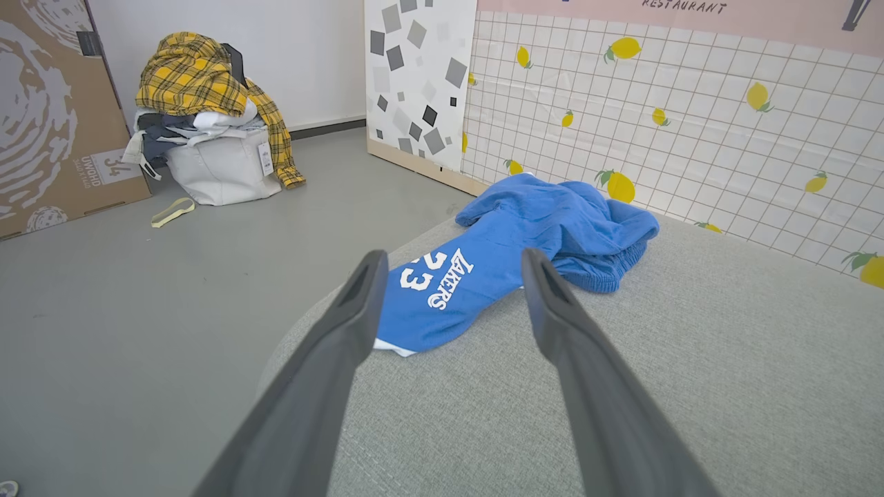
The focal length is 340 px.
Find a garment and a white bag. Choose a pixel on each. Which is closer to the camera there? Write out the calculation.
Garment: at (590, 232), depth ≈ 30.9 cm
White bag: at (216, 170), depth ≈ 108.3 cm
Depths: 30.9 < 108.3
Answer: garment
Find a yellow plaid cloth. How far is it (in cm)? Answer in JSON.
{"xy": [188, 87], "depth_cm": 93.0}
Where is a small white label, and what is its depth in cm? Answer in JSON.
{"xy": [265, 145], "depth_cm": 115.1}
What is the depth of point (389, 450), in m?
0.22
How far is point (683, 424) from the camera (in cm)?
21.8
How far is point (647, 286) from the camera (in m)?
0.33
